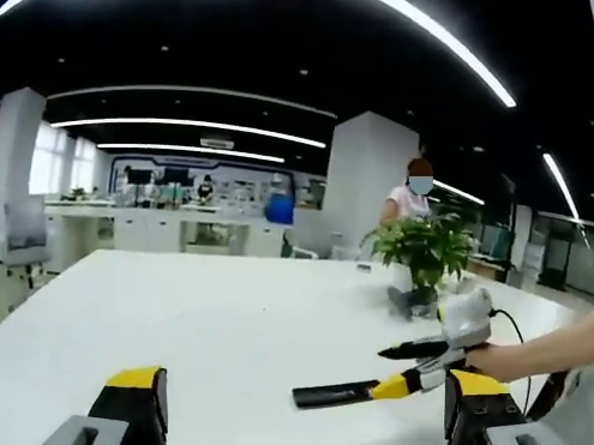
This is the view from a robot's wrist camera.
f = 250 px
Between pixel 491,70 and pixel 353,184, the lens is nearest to pixel 491,70.
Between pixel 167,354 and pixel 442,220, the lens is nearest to pixel 167,354.
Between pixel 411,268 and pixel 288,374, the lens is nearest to pixel 288,374.
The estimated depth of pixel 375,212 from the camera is 253.5 cm.
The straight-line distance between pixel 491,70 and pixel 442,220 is 171.3 cm.
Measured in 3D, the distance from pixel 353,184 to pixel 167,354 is 255.6 cm.
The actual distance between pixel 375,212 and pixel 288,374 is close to 234.0 cm.
